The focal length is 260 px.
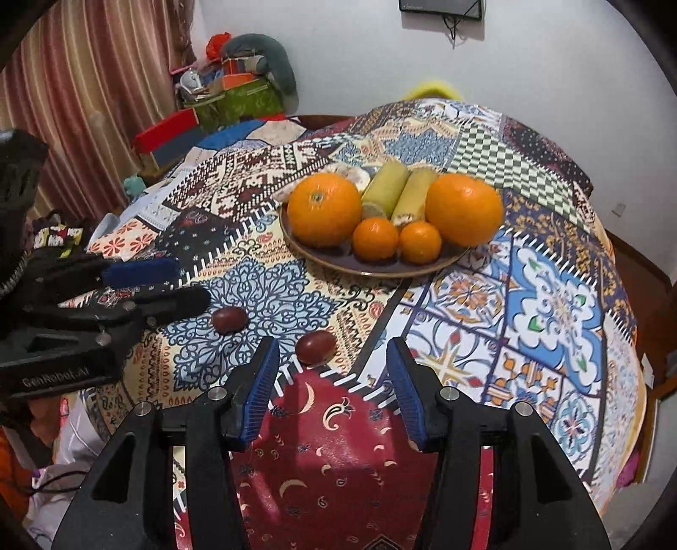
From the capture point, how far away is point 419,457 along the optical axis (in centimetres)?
11.3

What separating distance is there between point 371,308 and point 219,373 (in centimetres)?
11.4

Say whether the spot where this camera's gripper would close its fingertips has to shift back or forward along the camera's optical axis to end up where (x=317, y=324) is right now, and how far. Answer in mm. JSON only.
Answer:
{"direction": "forward", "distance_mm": 55}

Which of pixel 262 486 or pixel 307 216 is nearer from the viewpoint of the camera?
pixel 262 486

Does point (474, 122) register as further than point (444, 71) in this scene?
No

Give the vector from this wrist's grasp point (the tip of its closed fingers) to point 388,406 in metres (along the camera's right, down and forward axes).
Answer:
(0.032, 0.037, 0.009)

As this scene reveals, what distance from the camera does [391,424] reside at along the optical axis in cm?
13.0

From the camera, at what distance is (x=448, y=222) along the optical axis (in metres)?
0.178

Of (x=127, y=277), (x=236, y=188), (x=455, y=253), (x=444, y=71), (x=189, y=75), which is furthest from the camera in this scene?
(x=189, y=75)

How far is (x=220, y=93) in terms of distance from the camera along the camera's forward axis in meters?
1.122

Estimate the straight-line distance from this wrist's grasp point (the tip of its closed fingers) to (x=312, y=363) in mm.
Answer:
32

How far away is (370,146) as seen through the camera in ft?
1.303

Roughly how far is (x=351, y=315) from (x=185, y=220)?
0.234m

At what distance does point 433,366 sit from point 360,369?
47 mm

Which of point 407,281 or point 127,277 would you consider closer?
point 127,277

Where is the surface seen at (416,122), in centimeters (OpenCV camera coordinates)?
(17.1, -31.6, 43.4)

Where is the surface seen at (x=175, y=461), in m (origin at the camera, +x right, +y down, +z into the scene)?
(-0.094, 0.109, 0.108)

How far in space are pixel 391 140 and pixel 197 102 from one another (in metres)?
1.519

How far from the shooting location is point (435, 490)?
0.140 ft

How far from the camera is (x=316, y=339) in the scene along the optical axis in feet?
0.519

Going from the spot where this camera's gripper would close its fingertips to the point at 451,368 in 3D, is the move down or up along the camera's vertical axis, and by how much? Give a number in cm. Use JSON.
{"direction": "down", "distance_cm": 2.0}

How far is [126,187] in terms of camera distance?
1248 millimetres

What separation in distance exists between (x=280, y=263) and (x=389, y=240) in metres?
0.095

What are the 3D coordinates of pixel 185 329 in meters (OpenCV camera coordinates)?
(-0.113, 0.038, 0.179)

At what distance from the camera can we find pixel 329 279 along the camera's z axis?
0.213m

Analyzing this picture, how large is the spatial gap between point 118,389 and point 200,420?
0.516 feet

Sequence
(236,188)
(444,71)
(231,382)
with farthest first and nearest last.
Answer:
(444,71)
(236,188)
(231,382)
